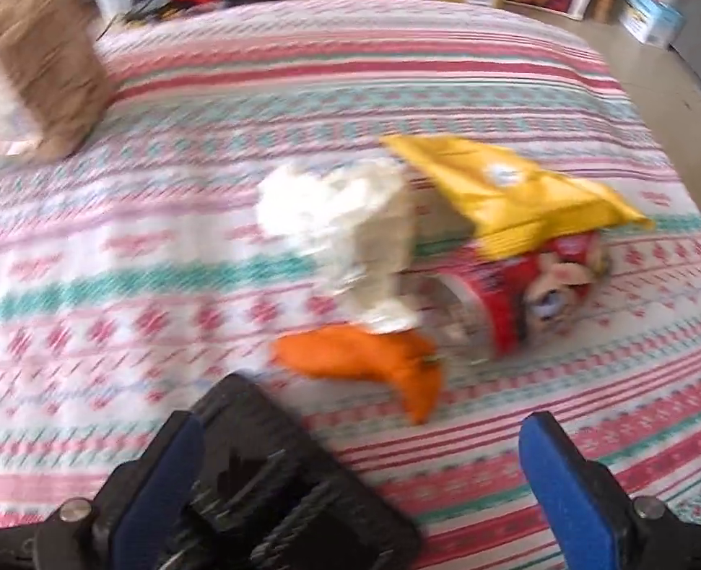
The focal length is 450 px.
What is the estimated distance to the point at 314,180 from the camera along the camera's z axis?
21.0 centimetres

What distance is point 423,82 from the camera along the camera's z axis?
0.299 meters

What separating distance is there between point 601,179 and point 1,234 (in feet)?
1.330

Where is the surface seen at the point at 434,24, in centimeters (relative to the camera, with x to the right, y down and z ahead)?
(7.3, -22.9, 33.9)

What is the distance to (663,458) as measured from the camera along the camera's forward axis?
18.5 centimetres

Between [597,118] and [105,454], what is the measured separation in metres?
0.403

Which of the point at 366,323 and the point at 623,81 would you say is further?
the point at 623,81

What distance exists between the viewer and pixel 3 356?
18.7cm

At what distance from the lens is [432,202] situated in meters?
0.250

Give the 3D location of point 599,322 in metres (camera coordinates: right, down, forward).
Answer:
(0.140, 0.020, 0.222)

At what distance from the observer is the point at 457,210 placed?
24.9 cm

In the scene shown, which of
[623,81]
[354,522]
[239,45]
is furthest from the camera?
[623,81]

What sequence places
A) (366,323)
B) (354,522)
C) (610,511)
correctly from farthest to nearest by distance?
(366,323) > (354,522) > (610,511)

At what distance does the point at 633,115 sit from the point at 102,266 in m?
0.433

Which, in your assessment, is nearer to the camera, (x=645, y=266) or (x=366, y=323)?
(x=366, y=323)

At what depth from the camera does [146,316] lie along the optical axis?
7.97 inches

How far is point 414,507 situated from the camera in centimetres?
17.6

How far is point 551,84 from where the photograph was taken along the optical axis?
0.314 metres

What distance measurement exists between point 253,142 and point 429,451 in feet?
0.667

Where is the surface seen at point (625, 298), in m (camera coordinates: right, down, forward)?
(0.164, 0.007, 0.229)

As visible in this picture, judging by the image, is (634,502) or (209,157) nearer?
(634,502)

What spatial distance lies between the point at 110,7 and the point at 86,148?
0.872 metres

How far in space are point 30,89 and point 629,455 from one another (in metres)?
0.398
